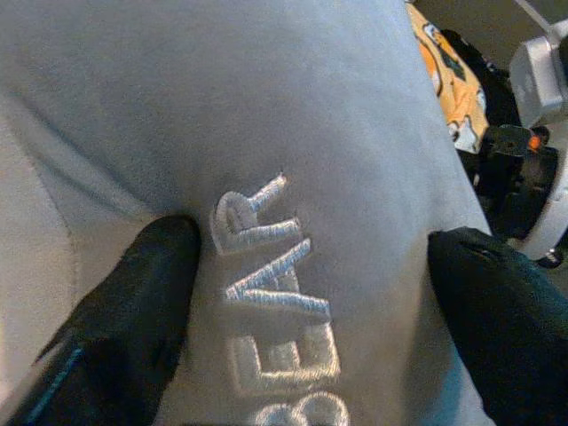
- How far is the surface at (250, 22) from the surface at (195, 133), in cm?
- Around 3 centimetres, point to point.
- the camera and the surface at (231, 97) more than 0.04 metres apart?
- yes
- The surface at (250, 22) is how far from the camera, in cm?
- Its depth is about 9 centimetres.
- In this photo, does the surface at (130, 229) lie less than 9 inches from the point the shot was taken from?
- yes
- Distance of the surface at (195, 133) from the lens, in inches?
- Depth: 4 inches.
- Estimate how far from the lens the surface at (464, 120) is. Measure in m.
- 0.60 metres, roughly.
